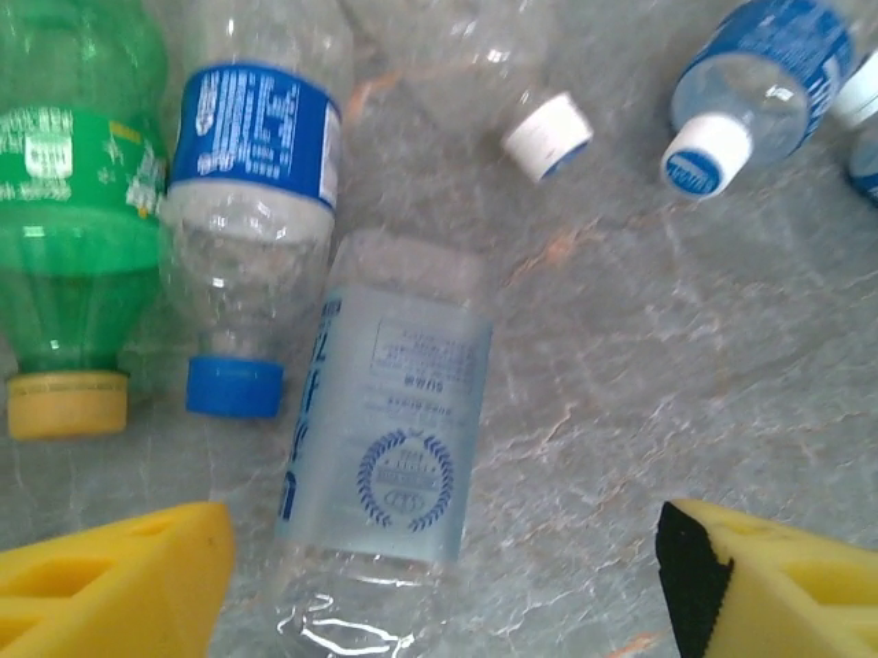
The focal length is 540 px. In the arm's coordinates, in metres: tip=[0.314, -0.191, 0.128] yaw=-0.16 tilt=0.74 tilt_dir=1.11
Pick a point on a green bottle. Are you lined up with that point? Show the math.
Green bottle: pixel (69, 206)
Where the gripper would land if it went straight down: (385, 506)
Offset right in the picture ≈ -0.090 m
Offset up in the picture ≈ 0.083 m
Picture right, in the arm's axes = (cos(yaw), sin(yaw)) = (cos(-0.16), sin(-0.16)) = (0.987, -0.159)
Picture up, in the arm's axes = (-sin(yaw), cos(yaw)) = (0.159, 0.987)
Move = offset right × picture right + offset up × picture up = -0.090 × (0.987, -0.159) + 0.083 × (0.159, 0.987) = (-0.076, 0.096) m
Goal = tip + move = (0.314, -0.191) + (-0.076, 0.096) = (0.238, -0.095) m
Distance to move = √((-0.076)² + 0.096²) = 0.122 m
Lined up (within 0.02 m)? 0.122 ≥ 0.02, so no
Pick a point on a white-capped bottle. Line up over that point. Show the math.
White-capped bottle: pixel (467, 55)
Where the gripper would land if it went straight down: (385, 506)
Offset right in the picture ≈ 0.032 m
Offset up in the picture ≈ 0.162 m
Picture right, in the arm's axes = (cos(yaw), sin(yaw)) = (cos(-0.16), sin(-0.16)) = (0.987, -0.159)
Picture up, in the arm's axes = (-sin(yaw), cos(yaw)) = (0.159, 0.987)
Move = offset right × picture right + offset up × picture up = 0.032 × (0.987, -0.159) + 0.162 × (0.159, 0.987) = (0.057, 0.155) m
Goal = tip + move = (0.314, -0.191) + (0.057, 0.155) = (0.371, -0.036) m
Distance to move = √(0.057² + 0.155²) = 0.165 m
Lined up before moving (within 0.02 m)? 0.165 ≥ 0.02, so no
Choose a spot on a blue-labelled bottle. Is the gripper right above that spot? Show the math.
Blue-labelled bottle: pixel (762, 69)
Where the gripper would land if it went straight down: (385, 506)
Offset right in the picture ≈ 0.154 m
Offset up in the picture ≈ 0.168 m
Picture right, in the arm's axes = (cos(yaw), sin(yaw)) = (cos(-0.16), sin(-0.16)) = (0.987, -0.159)
Picture up, in the arm's axes = (-sin(yaw), cos(yaw)) = (0.159, 0.987)
Move = offset right × picture right + offset up × picture up = 0.154 × (0.987, -0.159) + 0.168 × (0.159, 0.987) = (0.179, 0.141) m
Goal = tip + move = (0.314, -0.191) + (0.179, 0.141) = (0.493, -0.050) m
Distance to move = √(0.179² + 0.141²) = 0.228 m
Lined up (within 0.02 m)? 0.228 ≥ 0.02, so no
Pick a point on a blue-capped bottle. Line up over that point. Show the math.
Blue-capped bottle: pixel (254, 192)
Where the gripper would land if it went straight down: (385, 506)
Offset right in the picture ≈ -0.041 m
Offset up in the picture ≈ 0.094 m
Picture right, in the arm's axes = (cos(yaw), sin(yaw)) = (cos(-0.16), sin(-0.16)) = (0.987, -0.159)
Picture up, in the arm's axes = (-sin(yaw), cos(yaw)) = (0.159, 0.987)
Move = offset right × picture right + offset up × picture up = -0.041 × (0.987, -0.159) + 0.094 × (0.159, 0.987) = (-0.026, 0.099) m
Goal = tip + move = (0.314, -0.191) + (-0.026, 0.099) = (0.288, -0.092) m
Distance to move = √((-0.026)² + 0.099²) = 0.102 m
Lined up before moving (within 0.02 m)? 0.102 ≥ 0.02, so no
